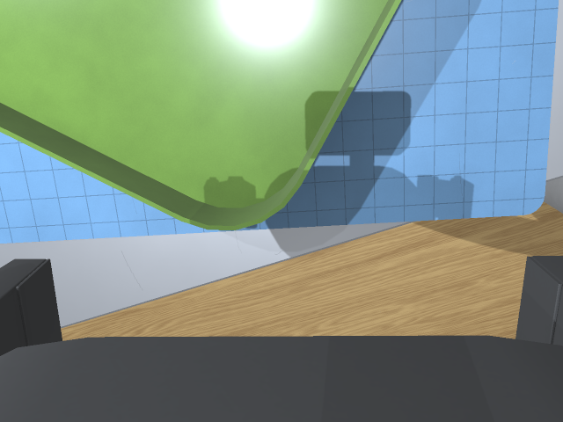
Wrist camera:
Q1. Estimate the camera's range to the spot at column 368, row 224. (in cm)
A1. Estimated at 37.9 cm.

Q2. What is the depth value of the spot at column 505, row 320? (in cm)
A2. I'd estimate 132.1 cm.

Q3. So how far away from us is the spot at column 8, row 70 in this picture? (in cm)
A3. Depth: 35.6 cm.

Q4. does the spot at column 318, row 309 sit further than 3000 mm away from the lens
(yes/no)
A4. no

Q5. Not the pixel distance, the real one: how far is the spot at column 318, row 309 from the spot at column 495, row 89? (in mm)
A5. Close to 1040 mm.

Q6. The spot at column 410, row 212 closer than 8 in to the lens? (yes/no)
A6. no

